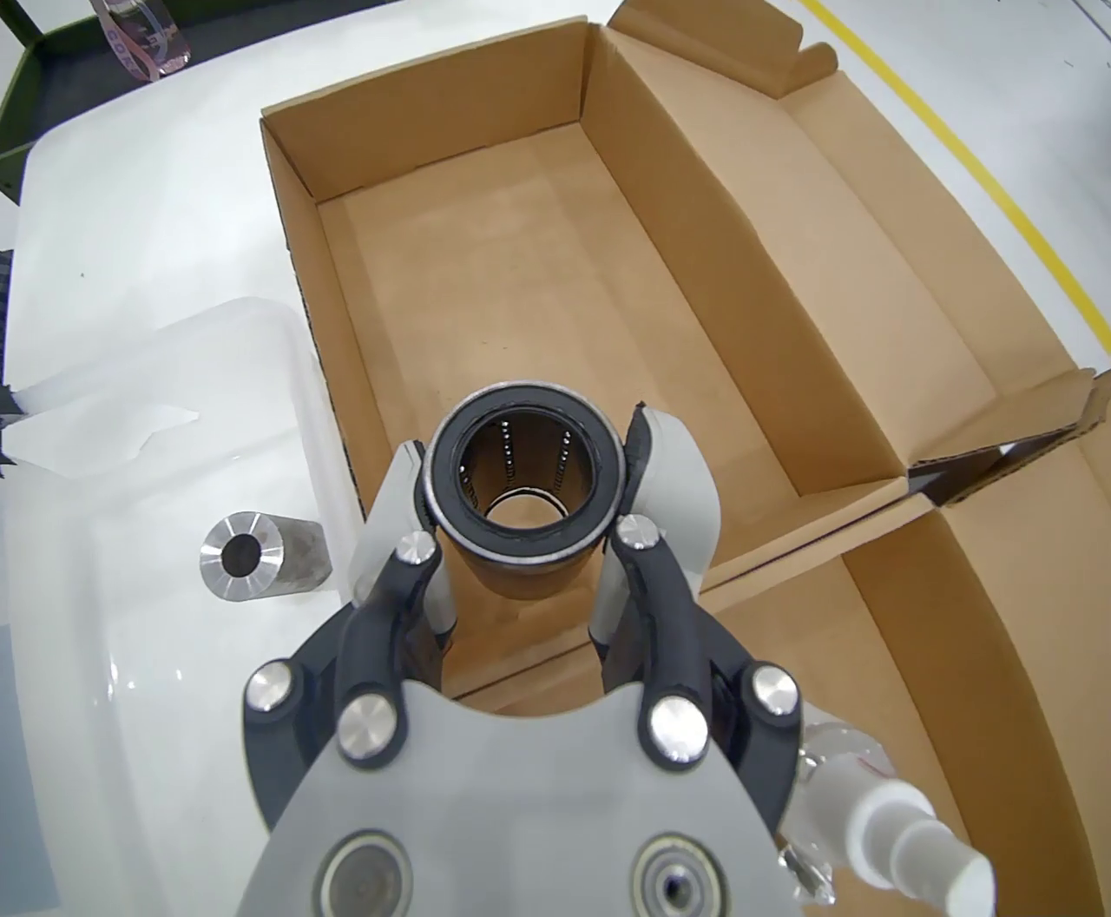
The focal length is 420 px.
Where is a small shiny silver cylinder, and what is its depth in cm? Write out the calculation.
Location: (253, 555)
Endpoints: (257, 512), (269, 596)
Apparent span = sqrt((269 - 257)**2 + (596 - 512)**2) = 85 px
True span ~ 3.6 cm
Distance = focal length * true span / apparent span = 420 * 3.6 / 85 = 17.8 cm
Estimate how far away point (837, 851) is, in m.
0.093
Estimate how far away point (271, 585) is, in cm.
16.9
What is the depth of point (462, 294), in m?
0.258
